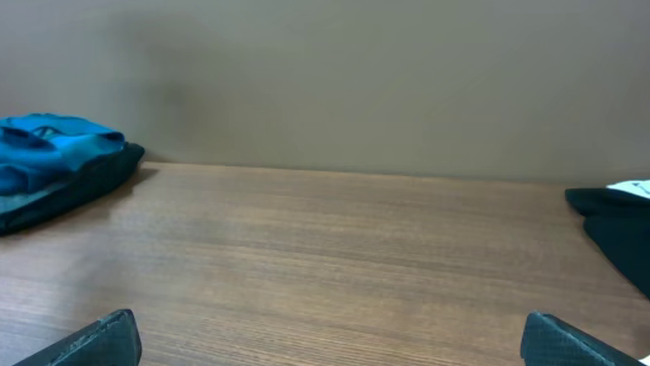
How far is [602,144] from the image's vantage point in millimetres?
534

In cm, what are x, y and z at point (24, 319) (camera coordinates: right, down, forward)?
(-28.5, 13.0, 38.6)

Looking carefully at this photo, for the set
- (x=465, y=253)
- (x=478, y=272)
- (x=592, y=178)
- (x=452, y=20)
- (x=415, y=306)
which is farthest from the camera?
(x=592, y=178)

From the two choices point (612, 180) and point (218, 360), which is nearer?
point (218, 360)

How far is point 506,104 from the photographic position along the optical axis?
1.784 feet

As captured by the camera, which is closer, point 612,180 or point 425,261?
point 425,261

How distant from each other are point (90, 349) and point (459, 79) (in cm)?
55.1

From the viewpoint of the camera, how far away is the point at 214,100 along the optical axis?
65.8cm

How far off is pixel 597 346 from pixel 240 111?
63.0 cm

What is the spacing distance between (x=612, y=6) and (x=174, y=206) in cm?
62.5

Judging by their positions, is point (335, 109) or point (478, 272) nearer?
point (478, 272)

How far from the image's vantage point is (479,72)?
534mm

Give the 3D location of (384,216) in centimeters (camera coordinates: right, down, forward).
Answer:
(7.9, 4.3, 51.8)

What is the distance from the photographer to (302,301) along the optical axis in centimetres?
38.2

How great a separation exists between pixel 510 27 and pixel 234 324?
0.477 metres

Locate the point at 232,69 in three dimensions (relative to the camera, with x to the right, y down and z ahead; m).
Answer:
(-0.143, -0.176, 0.626)

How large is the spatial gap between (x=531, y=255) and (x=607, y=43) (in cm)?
29.0

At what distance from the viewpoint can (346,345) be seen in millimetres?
330

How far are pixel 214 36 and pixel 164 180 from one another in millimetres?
246

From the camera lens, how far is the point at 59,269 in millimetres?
457

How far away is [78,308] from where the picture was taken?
1.294 ft

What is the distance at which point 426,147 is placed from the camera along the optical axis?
1.974 feet

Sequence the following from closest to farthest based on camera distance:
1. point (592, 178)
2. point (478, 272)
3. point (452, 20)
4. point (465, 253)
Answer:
point (478, 272), point (465, 253), point (452, 20), point (592, 178)
